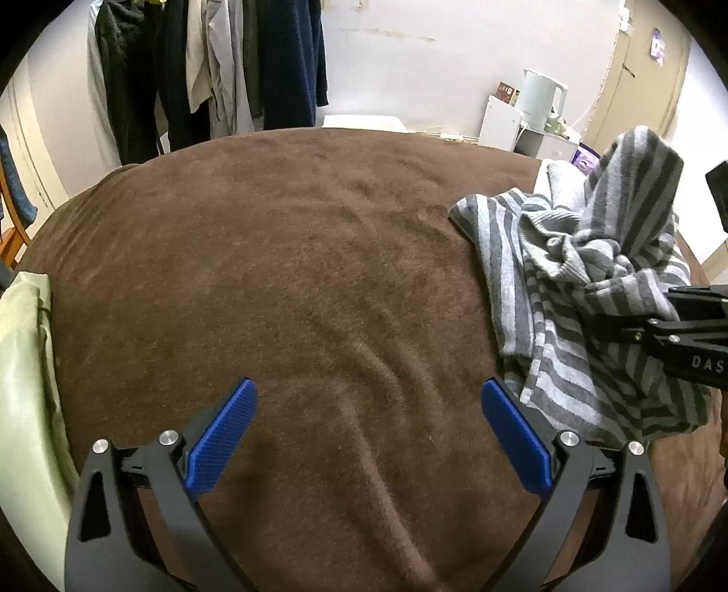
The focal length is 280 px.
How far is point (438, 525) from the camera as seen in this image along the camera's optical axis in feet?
0.382

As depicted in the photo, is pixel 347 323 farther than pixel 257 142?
No

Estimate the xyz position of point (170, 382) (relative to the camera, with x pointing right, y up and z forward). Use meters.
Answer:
(-0.126, -0.052, 0.145)

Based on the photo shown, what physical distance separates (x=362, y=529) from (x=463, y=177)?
0.342 metres

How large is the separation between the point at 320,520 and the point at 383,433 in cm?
6.3

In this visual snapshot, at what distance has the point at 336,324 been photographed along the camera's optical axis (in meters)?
0.179

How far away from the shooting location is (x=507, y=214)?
22.2cm

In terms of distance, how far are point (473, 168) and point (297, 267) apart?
26.3cm

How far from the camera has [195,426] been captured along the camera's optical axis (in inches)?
2.79

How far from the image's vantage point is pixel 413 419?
152mm

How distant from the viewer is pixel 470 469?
0.446 feet

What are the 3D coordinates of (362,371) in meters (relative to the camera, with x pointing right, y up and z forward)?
(-0.002, -0.041, 0.164)

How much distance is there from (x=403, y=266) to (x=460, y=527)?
18.3 cm

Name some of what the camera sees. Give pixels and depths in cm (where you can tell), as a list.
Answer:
- brown blanket-covered bed (296, 273): 19.6 cm
- rack (205, 68)
- pale green cloth (23, 387)
- grey striped sweater (592, 283): 13.7 cm
- kettle (542, 100): 74.5 cm

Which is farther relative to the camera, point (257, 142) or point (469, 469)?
point (257, 142)

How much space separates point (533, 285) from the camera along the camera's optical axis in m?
0.180

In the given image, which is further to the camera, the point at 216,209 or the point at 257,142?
the point at 257,142

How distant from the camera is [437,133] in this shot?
114.1 cm
